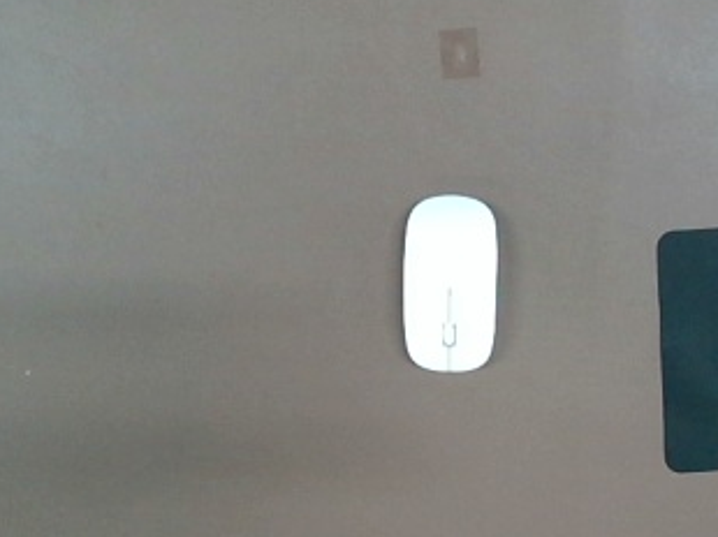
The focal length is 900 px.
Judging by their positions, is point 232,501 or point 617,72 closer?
point 617,72

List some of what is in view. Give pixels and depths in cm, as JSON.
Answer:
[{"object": "mouse", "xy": [452, 285], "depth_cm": 56.6}]

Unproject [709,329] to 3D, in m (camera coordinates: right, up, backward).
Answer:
(0.228, -0.040, -0.559)

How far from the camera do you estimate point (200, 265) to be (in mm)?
600

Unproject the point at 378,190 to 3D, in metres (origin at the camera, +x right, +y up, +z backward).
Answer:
(0.014, 0.049, -0.580)

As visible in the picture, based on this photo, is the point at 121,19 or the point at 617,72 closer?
the point at 617,72

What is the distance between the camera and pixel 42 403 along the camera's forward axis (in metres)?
0.624

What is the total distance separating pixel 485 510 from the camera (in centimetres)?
59.4

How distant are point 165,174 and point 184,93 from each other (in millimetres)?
52

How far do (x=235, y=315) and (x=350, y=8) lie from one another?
208 mm

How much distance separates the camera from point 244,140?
58.7 centimetres

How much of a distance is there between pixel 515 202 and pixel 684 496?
0.229 m

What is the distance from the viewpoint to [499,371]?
58.2 cm

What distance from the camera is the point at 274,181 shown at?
0.588 m

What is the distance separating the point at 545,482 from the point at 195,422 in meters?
0.235

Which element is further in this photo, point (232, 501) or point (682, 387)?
point (232, 501)

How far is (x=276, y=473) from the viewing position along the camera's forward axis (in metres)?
0.610

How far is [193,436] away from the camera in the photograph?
0.614 m
